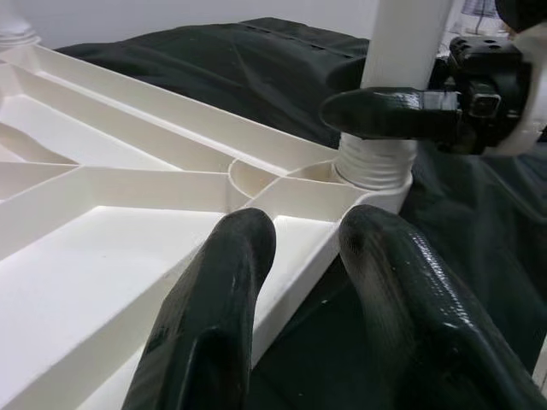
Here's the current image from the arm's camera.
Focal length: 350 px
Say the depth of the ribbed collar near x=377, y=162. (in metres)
0.209 metres
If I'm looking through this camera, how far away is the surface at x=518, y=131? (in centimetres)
17.0 centimetres
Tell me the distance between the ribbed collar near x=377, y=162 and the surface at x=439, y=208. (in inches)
4.3 inches
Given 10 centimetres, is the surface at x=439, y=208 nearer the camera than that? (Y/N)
N
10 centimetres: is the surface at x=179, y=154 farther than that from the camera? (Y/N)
Y
